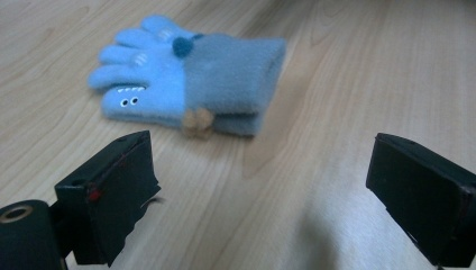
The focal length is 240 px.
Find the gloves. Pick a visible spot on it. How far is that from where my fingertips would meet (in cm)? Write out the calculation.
Where the fingertips would meet: pixel (258, 151), depth ≈ 11.4 cm
Gloves: pixel (188, 79), depth ≈ 14.5 cm
Forward = object depth - fingertip depth = 14.5 - 11.4 = 3.1 cm
Right of the fingertips ≈ -3.9 cm
Down from the fingertips ≈ -4.1 cm
Straight-line distance = √(forward² + right² + down²) = √(3.1² + (-3.9)² + (-4.1)²) = 6.5 cm
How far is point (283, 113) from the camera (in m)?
0.158
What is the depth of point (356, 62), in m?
0.184
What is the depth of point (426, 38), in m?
0.198
